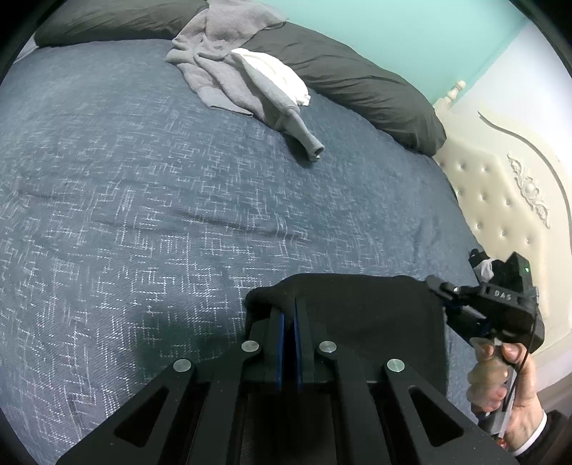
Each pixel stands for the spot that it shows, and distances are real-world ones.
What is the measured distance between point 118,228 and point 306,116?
445mm

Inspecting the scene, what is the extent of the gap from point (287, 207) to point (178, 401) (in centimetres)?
20.7

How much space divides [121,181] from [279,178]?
0.17 m

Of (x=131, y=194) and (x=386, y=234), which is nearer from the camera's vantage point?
(x=131, y=194)

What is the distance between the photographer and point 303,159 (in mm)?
311

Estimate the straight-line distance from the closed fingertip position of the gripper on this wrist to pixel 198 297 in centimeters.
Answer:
6.1

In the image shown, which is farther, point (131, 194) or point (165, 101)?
point (165, 101)

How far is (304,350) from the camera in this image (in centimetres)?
7.9

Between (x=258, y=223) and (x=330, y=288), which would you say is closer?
(x=330, y=288)

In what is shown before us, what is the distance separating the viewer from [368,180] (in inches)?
15.72

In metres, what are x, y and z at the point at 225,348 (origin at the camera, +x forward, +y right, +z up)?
(0.129, -0.041, -0.069)

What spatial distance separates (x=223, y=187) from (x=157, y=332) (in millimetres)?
143

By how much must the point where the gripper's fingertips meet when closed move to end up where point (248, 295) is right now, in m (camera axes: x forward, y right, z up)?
(0.025, -0.028, -0.003)

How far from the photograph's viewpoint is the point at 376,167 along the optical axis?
0.47 m

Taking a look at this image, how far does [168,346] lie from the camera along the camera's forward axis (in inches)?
4.37

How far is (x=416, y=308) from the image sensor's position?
177 millimetres

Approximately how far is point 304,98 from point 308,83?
0.16 meters

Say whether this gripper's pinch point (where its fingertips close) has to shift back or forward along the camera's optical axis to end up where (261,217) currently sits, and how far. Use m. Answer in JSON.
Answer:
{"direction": "forward", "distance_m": 0.074}

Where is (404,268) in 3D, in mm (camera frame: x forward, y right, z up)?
(303, 181, -38)

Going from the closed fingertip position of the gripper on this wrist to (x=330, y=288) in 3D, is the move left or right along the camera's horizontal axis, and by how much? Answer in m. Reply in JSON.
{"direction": "right", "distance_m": 0.029}

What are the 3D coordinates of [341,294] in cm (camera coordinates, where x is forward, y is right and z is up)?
(14.6, 3.8, -3.5)

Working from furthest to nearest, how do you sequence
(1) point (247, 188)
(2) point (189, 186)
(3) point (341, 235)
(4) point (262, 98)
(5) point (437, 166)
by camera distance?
(5) point (437, 166) > (4) point (262, 98) > (3) point (341, 235) > (1) point (247, 188) > (2) point (189, 186)

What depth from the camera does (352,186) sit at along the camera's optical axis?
34.8cm

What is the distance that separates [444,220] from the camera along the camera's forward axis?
0.57 m

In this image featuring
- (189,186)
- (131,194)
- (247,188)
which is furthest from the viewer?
(247,188)

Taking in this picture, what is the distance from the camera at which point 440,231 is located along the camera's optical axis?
0.51m

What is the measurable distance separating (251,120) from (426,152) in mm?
937
